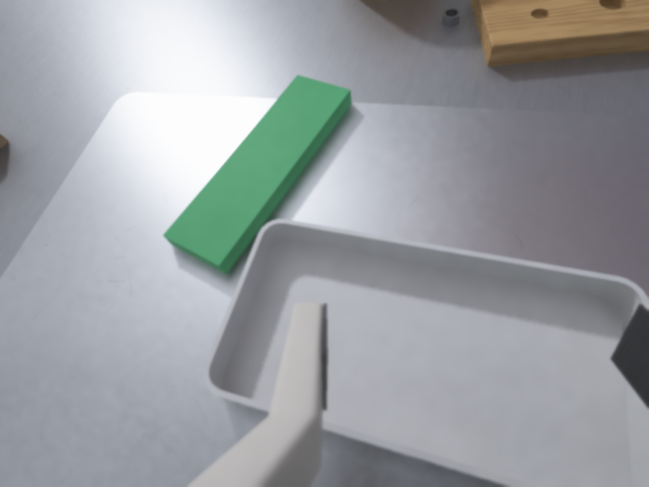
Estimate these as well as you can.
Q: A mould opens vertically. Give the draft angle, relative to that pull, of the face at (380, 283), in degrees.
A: 90
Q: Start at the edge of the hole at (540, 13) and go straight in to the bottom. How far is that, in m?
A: 0.003
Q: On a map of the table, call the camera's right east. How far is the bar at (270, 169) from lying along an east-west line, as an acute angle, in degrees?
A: 59
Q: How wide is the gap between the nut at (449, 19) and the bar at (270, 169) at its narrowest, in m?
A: 0.080
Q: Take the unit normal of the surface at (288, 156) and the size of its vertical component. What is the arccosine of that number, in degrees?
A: 0
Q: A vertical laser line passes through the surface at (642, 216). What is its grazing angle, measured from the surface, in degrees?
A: 90
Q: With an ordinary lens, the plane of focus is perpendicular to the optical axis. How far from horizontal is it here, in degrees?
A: 30
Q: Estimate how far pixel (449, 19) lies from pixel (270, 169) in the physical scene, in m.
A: 0.140
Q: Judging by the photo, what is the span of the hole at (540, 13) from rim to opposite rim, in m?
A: 0.009
